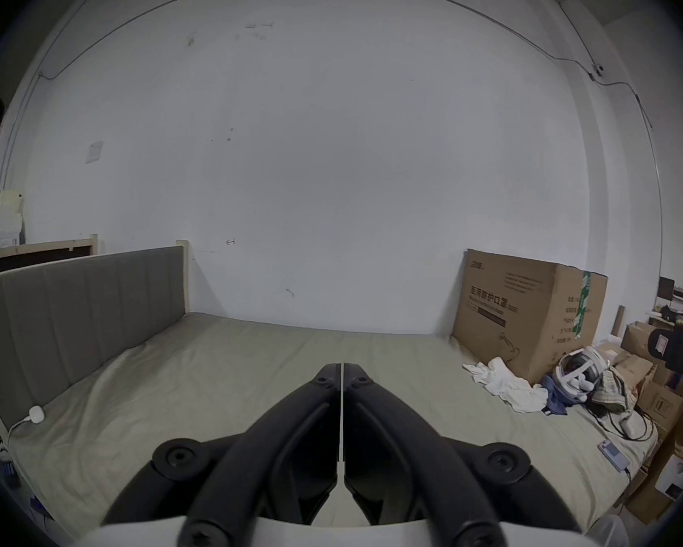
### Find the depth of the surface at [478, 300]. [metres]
1.011 m

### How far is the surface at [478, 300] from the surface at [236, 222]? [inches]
50.0 in

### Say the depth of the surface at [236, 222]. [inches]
42.1 in

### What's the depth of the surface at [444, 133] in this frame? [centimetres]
103.9 cm

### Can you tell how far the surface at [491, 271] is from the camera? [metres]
0.930 m

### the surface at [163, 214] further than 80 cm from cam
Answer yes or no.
Yes

